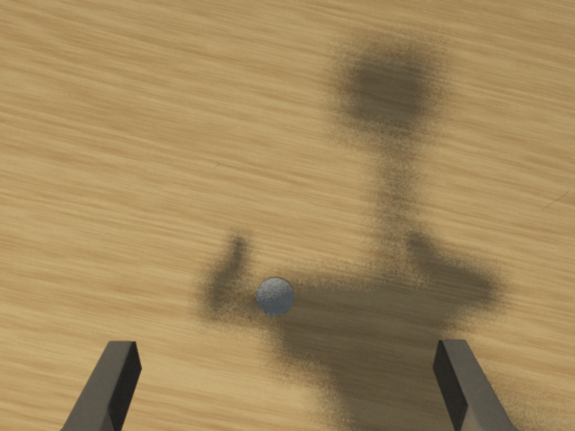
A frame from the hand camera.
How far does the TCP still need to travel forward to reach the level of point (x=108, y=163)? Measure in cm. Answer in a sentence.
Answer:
In the pointing direction, the distance still to close between the jaws and point (x=108, y=163) is 15.1 centimeters.
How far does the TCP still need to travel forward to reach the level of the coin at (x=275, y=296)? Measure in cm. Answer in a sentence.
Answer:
In the pointing direction, the distance still to close between the jaws and the coin at (x=275, y=296) is 10.3 centimeters.
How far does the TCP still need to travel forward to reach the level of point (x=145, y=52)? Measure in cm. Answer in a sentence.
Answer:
In the pointing direction, the distance still to close between the jaws and point (x=145, y=52) is 19.9 centimeters.
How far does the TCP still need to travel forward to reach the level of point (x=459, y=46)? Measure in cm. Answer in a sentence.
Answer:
In the pointing direction, the distance still to close between the jaws and point (x=459, y=46) is 21.2 centimeters.
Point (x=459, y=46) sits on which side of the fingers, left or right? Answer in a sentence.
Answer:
From the hand's current position, point (x=459, y=46) is to the right.
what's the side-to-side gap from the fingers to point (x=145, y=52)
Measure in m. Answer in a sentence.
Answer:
The side offset from the fingertips to point (x=145, y=52) works out to 0.086 meters left.
